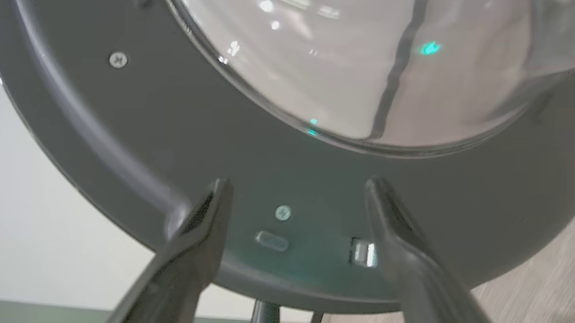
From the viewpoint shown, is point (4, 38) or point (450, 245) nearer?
point (4, 38)

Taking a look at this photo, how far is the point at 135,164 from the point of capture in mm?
171

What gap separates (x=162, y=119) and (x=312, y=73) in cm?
8.5

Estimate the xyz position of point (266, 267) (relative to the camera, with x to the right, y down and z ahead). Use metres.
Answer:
(-0.011, 0.055, 0.171)

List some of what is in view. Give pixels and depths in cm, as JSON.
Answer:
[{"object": "door", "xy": [298, 188], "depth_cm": 18.3}]

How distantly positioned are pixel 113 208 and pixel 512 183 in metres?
0.256

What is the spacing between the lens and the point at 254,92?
0.185 metres

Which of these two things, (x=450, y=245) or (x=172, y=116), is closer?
(x=172, y=116)

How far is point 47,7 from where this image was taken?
0.164m

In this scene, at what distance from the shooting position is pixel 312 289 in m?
0.174

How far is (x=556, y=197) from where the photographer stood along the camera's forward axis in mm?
234

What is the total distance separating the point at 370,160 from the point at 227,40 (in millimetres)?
106

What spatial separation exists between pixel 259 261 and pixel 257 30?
0.402 ft

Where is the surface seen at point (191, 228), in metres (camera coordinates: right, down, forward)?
(-0.025, 0.017, 0.085)

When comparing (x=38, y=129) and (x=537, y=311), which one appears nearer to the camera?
(x=38, y=129)

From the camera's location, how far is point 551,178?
234 millimetres

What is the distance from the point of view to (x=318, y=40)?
180 millimetres

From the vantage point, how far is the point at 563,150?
0.239 m
